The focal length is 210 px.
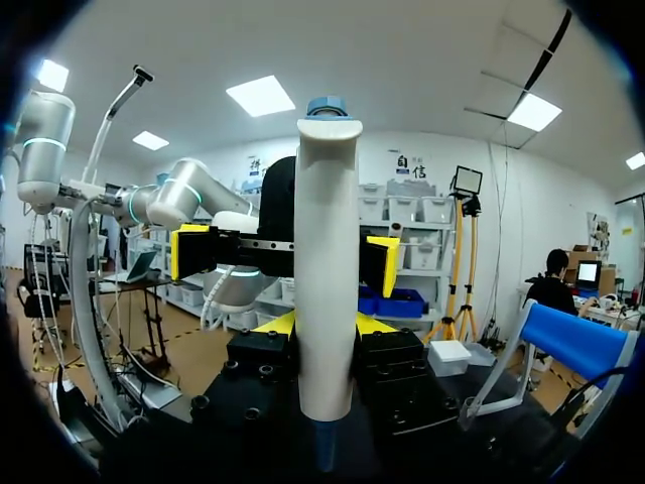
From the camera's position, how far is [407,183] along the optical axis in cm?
228.7

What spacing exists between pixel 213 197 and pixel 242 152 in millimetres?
2828

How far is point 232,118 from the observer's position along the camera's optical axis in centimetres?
225.2

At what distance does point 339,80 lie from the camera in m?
1.60

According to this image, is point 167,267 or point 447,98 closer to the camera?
point 447,98

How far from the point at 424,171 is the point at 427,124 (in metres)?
0.60

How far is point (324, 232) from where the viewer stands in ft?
0.25

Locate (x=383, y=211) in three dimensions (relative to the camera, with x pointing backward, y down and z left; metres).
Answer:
(-2.041, -0.243, -0.559)

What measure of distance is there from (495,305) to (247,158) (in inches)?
155.04

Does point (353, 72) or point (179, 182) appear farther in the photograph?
point (353, 72)

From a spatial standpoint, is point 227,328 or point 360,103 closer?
point 360,103

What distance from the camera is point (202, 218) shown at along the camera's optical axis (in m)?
2.38

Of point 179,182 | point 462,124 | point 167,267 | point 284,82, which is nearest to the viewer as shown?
point 179,182

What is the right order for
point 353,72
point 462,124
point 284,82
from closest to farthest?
1. point 353,72
2. point 284,82
3. point 462,124

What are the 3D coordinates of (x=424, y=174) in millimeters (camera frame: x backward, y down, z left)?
(-2261, -721, -1160)

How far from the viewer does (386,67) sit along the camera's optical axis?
133.3cm

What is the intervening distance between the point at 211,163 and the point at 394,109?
2.92 m

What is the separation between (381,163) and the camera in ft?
7.86

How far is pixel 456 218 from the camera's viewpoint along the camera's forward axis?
5.324 feet

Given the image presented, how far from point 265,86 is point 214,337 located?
2695mm

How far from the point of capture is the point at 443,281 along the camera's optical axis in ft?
6.73

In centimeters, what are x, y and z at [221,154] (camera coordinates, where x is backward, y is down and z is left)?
(-302.4, -133.8, 174.3)

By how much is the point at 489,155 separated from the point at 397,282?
2.09 metres
